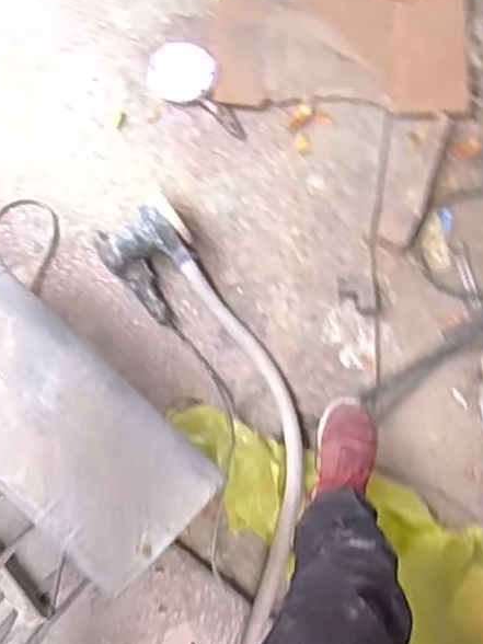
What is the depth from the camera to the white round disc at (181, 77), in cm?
153.7
